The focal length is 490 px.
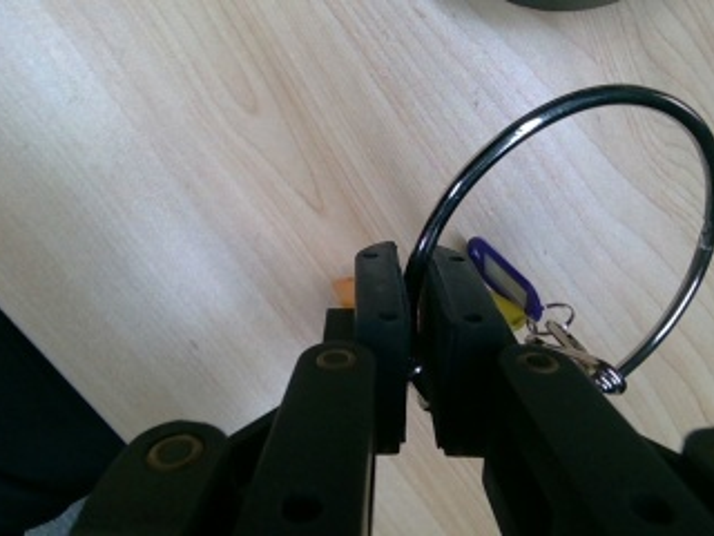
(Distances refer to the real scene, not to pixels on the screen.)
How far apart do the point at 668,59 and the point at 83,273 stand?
26.9 cm

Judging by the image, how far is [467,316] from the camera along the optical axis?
0.08 meters

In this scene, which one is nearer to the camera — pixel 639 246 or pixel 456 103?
pixel 456 103

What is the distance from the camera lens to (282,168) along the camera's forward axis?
0.20m

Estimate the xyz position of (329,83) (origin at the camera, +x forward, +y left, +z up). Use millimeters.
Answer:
(198, 11, 75)

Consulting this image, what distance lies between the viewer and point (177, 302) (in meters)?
0.21

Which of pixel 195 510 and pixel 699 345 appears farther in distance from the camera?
pixel 699 345

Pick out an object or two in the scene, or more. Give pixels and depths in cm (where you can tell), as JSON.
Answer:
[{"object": "blue tag", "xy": [505, 278], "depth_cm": 21.7}, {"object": "large metal key ring", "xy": [681, 132]}]

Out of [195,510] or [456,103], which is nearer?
[195,510]

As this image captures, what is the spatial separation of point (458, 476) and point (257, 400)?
0.356ft

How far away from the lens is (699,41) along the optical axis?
0.21 meters

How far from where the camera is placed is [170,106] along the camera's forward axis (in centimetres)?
19.5

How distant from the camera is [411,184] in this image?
8.25 inches

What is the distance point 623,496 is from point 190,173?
0.19 metres

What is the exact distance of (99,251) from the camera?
204 millimetres

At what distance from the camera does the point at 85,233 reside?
20.2 centimetres

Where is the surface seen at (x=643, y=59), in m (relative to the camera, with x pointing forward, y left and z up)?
(0.207, -0.125, 0.091)
